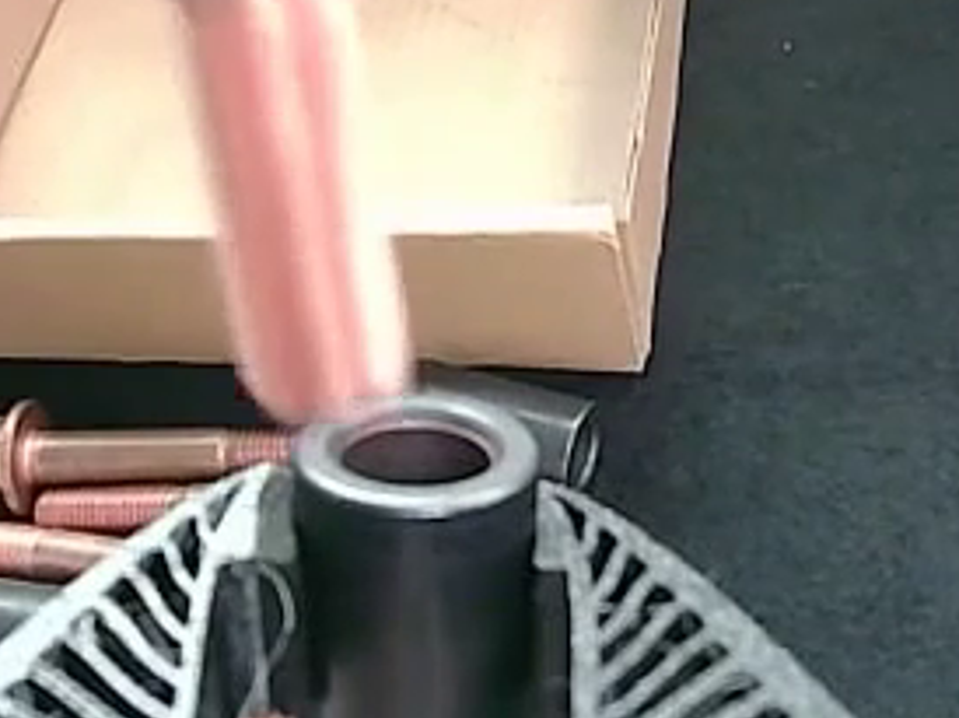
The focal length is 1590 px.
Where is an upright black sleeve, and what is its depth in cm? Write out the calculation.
Location: (414, 653)
Endpoints: (304, 652), (535, 641)
Span in the image = sqrt((535 - 304)^2 + (652 - 641)^2) = 231 px
True span: about 1.8 cm
Distance from the camera = focal length * true span / span in the image = 1590 * 1.8 / 231 = 12.4 cm
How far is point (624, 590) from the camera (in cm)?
11.5
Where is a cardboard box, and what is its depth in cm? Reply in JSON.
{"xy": [82, 292], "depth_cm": 30.0}
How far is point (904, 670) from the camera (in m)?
0.251
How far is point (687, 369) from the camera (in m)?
0.294
